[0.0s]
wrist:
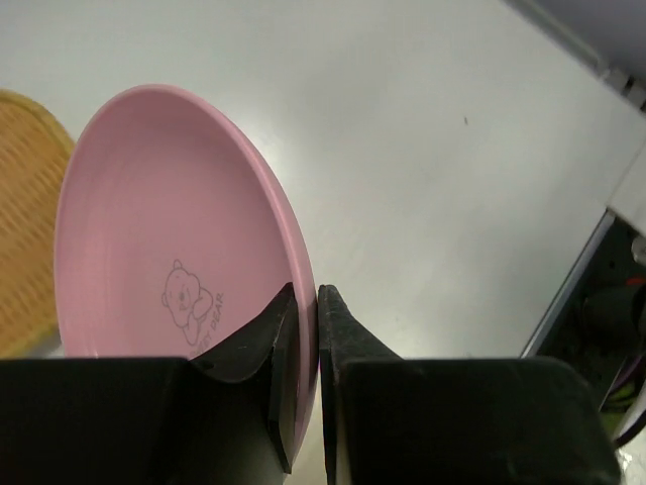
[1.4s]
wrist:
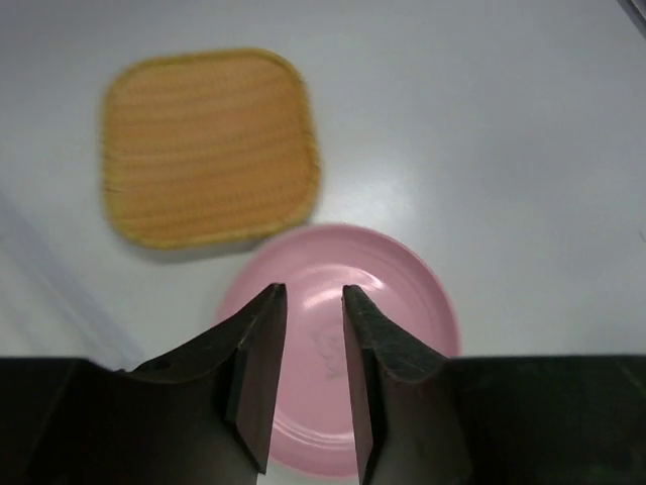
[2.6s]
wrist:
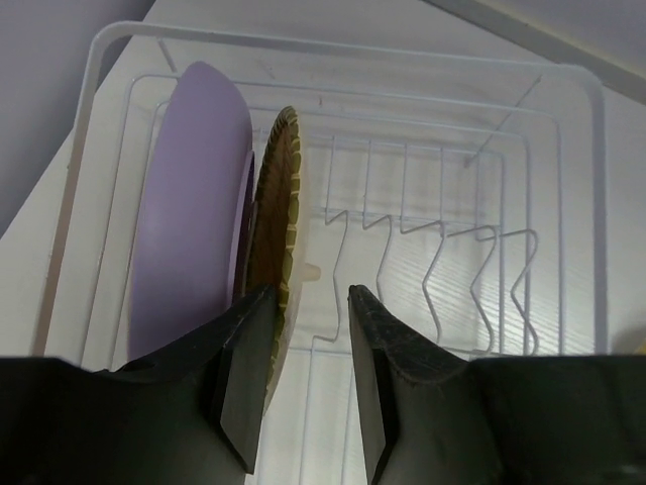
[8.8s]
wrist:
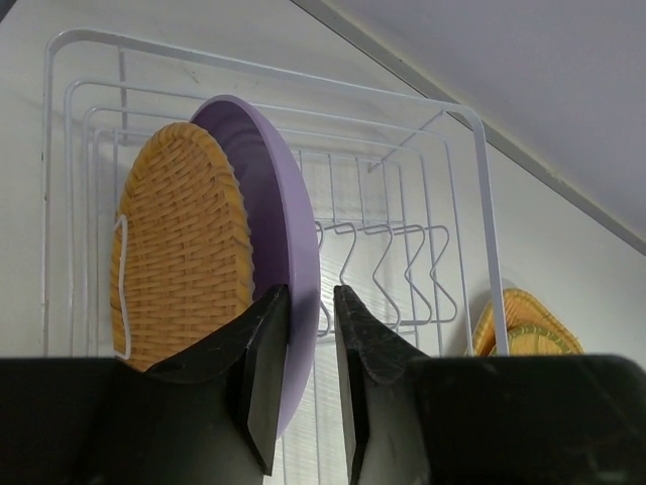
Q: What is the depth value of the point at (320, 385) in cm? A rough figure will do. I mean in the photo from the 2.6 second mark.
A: 31
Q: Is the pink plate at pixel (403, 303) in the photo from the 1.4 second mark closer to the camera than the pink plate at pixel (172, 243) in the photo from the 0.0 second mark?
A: no
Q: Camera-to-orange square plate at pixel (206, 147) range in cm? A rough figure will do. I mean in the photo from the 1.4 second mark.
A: 37
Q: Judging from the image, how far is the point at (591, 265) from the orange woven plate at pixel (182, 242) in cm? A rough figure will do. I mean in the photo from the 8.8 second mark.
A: 58
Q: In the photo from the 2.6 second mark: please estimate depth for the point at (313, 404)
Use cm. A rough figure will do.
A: 31
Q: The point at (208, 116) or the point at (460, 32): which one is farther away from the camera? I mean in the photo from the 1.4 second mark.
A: point at (460, 32)
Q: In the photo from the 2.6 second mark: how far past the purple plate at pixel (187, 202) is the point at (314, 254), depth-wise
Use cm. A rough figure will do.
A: 20
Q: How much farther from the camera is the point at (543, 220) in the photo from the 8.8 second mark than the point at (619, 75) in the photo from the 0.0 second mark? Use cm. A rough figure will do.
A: 9
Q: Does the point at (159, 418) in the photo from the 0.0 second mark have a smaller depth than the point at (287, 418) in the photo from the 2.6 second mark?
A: yes
